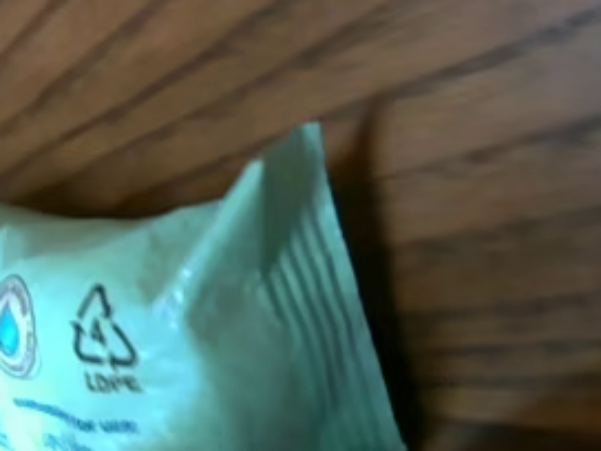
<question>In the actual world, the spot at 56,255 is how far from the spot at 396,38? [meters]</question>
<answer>about 0.055 m</answer>
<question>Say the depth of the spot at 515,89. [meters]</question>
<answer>about 0.074 m</answer>
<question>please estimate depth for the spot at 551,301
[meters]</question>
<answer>about 0.078 m</answer>
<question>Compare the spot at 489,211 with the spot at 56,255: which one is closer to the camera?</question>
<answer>the spot at 489,211</answer>
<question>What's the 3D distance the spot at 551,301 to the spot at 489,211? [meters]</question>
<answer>about 0.012 m</answer>
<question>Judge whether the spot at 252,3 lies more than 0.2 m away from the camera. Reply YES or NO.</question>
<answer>NO</answer>
